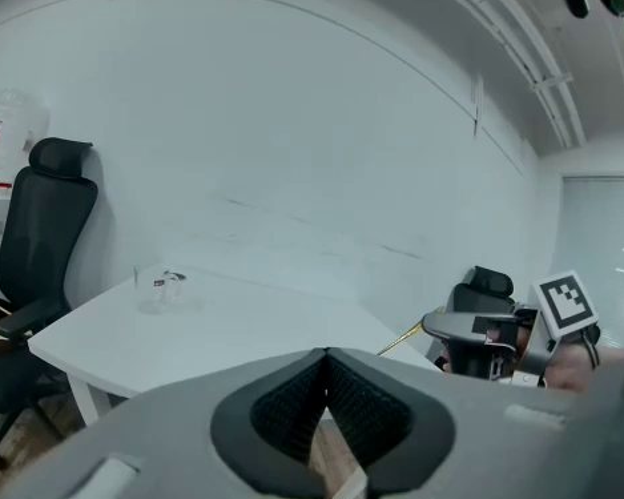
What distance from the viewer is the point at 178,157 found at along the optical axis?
693 millimetres

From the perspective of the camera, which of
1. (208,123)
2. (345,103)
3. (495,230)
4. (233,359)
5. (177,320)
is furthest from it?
(495,230)

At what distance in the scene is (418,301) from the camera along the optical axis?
106.9 cm

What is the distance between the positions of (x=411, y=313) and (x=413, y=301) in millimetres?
78

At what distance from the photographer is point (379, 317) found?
1.012 metres

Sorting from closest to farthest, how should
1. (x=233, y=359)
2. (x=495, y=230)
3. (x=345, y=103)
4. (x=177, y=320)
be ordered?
(x=233, y=359) < (x=177, y=320) < (x=345, y=103) < (x=495, y=230)

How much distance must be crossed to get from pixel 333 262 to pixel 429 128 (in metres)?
0.954

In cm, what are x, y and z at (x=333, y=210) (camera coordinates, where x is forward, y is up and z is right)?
(87.3, 17.1, 9.3)

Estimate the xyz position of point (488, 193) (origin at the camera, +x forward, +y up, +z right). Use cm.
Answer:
(113.4, 42.2, 129.6)

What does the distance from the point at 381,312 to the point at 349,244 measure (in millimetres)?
424

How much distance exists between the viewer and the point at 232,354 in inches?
14.35

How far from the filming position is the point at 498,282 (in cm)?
104.0

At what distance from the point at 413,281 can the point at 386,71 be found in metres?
1.194

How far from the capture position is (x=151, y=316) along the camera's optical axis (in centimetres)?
38.6

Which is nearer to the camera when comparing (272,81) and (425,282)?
(272,81)

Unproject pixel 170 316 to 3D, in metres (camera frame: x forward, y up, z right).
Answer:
(0.419, -0.156, -0.337)

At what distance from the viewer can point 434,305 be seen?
111.0 centimetres

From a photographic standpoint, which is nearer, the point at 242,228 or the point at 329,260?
the point at 242,228

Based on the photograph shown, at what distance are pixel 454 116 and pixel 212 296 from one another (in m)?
1.642

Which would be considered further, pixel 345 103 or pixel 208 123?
pixel 345 103

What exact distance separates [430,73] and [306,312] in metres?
1.554

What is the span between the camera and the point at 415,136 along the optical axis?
925mm

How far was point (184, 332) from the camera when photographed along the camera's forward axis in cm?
38.1
